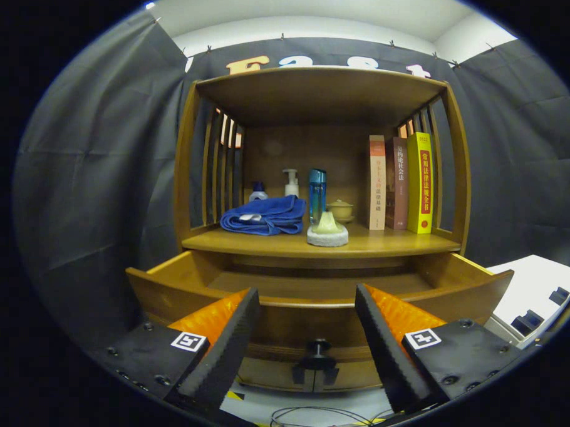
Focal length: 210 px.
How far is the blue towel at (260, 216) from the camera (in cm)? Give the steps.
Actual size ≈ 19.8 cm
Endpoints: (221, 218), (304, 214)
Size in pixels = √((304 − 221)² + (218 − 214)²) = 83 px
Depth = focal length × actual size / size in pixels = 210 × 19.8 / 83 = 50.1 cm
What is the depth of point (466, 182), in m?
0.30
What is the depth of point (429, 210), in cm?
43.3
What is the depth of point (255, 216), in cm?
46.1
